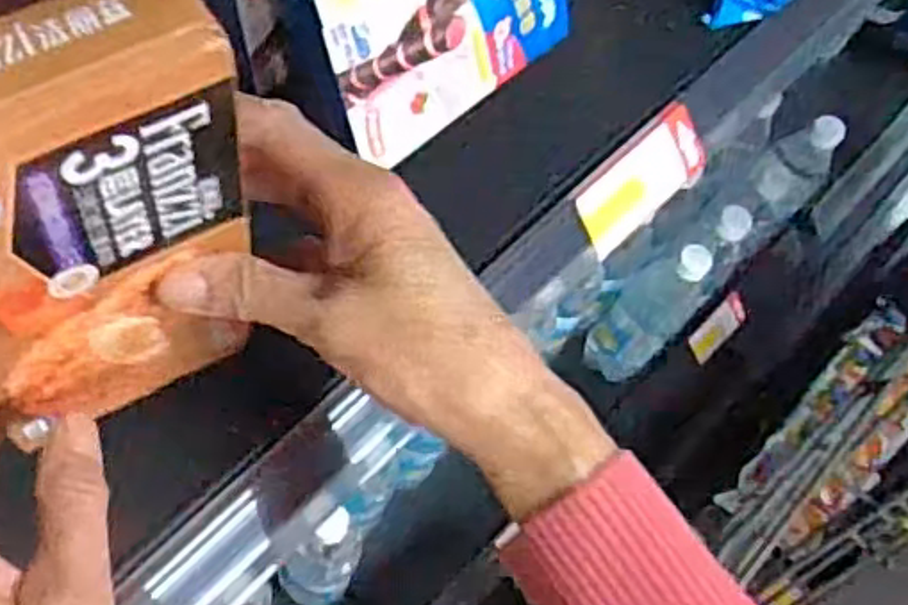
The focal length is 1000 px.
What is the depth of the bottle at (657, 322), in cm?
97.3
